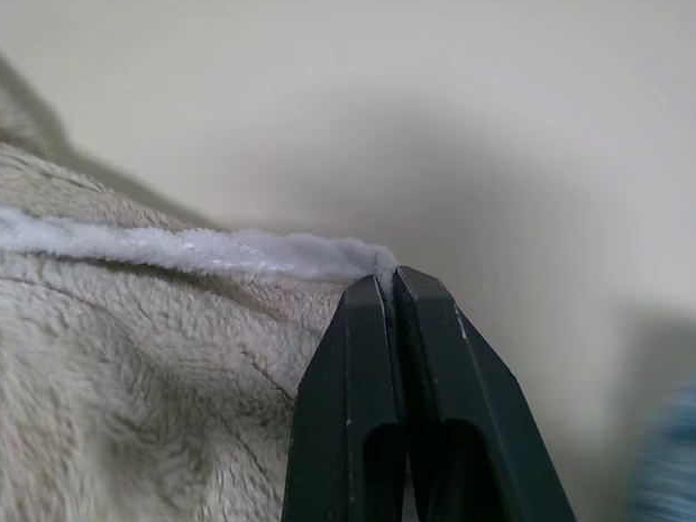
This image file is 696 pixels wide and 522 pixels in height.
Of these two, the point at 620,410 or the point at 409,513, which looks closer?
the point at 409,513

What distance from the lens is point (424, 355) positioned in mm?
65

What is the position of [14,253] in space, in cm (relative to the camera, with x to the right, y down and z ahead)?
(-6.4, -0.2, 8.3)

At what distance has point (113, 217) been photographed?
0.093m

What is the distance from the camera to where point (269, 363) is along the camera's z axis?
8.6 cm

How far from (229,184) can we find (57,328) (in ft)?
0.156

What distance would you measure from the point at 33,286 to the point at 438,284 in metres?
0.075

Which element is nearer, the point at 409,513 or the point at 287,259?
the point at 409,513

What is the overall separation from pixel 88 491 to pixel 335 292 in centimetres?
5.7

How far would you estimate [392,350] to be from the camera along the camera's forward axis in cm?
7.5

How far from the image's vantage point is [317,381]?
0.212 ft

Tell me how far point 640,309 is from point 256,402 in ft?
0.325

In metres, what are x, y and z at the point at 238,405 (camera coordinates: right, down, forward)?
(-0.020, 0.027, 0.082)

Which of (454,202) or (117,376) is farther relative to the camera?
(454,202)

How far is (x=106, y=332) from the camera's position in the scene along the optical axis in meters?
0.080

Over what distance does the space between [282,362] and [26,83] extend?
0.106 m

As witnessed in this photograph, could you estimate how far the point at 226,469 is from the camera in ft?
0.253

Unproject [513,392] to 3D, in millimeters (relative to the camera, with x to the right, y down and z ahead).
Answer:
(23, 19, 63)

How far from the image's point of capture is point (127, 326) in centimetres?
8.3

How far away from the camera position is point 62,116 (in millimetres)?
112
